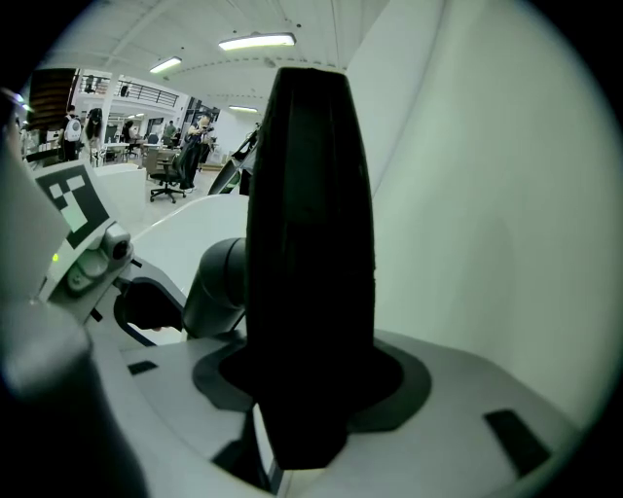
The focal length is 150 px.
Q: Estimate depth: pixel <218, 237>. (Unit: cm) Leave out the unit.
A: 89.9
Q: Please tell me whether pixel <247, 124> or pixel <210, 206> is farther from the camera.
A: pixel <247, 124>
Q: how much deeper in the frame is pixel <238, 137> than pixel <311, 123>
(Unit: cm) Leave out the unit.
A: 492.6
Q: What distance separates pixel <289, 160> from the camera in cm? Leave out the unit.
A: 6.8
Q: Estimate how far from the lens pixel <286, 186> is. (Unit: cm) Leave out the unit.
A: 6.8
Q: Now find how far pixel <218, 237> is from pixel <238, 137>. (Unit: cm) Leave out the unit.
A: 674.5
